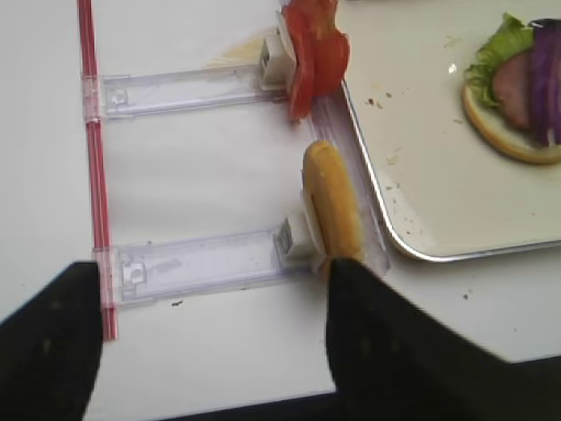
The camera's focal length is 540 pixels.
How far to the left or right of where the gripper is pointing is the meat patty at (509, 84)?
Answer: 8.4 in to the right, approximately.
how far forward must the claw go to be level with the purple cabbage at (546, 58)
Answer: The purple cabbage at (546, 58): 10.7 in.
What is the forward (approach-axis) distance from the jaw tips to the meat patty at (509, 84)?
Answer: Approx. 10.8 in.
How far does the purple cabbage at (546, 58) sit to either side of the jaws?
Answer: Maybe 9.1 in to the right.
